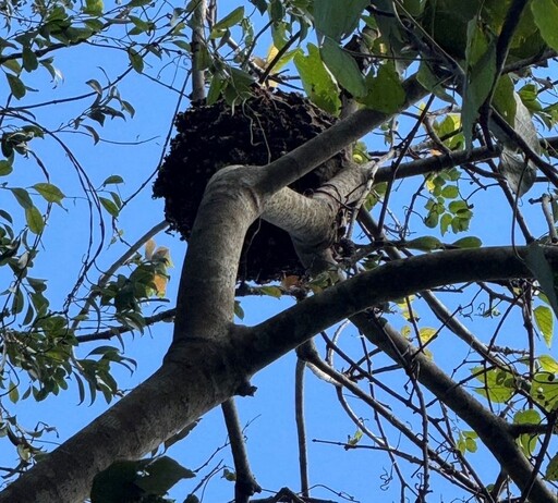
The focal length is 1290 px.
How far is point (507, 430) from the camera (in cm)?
250.2
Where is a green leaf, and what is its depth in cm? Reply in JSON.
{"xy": [476, 76], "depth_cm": 160.0}
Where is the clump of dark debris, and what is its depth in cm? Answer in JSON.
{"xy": [243, 146], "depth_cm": 302.5}
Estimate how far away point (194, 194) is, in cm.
303.9
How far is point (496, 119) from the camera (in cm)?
177.6
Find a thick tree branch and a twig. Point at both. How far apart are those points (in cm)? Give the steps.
Thick tree branch: at (331, 143), depth ≈ 256.2 cm
Twig: at (301, 427), depth ≈ 332.1 cm
Offset in the image plane ≈ 66.8 cm
Depth offset = 332.1 - 256.2 = 75.9 cm
Distance = √(offset in the image plane² + depth offset²) = √(66.8² + 75.9²) = 101.1 cm
